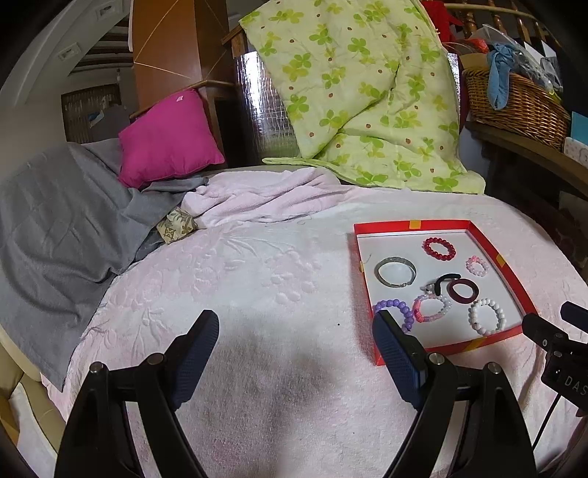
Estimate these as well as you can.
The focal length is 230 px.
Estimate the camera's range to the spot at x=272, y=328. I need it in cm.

28.4 cm

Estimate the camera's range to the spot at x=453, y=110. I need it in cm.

63.7 cm

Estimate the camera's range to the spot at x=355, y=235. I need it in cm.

40.5 cm

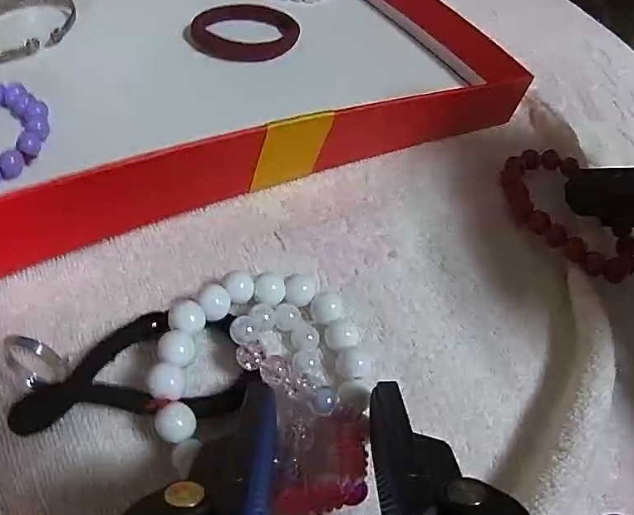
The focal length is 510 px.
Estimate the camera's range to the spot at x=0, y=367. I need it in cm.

11.8 cm

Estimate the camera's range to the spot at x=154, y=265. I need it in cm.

14.8 cm

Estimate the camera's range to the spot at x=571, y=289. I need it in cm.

17.7 cm

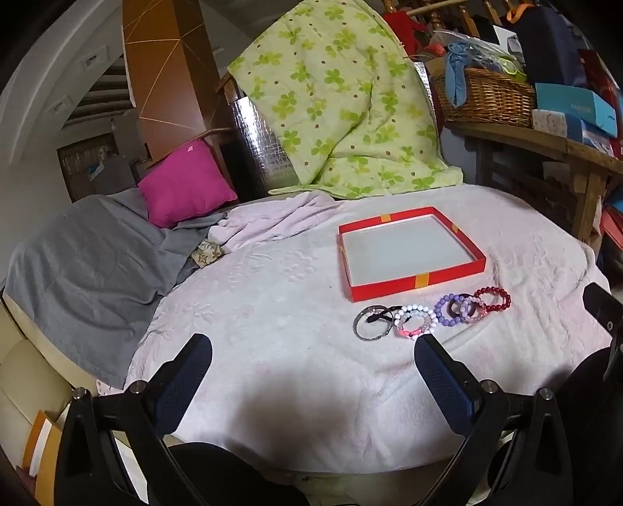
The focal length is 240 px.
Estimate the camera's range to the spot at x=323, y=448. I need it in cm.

25.2 cm

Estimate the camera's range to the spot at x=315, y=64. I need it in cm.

81.5 cm

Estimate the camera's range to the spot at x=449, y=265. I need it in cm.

40.5 cm

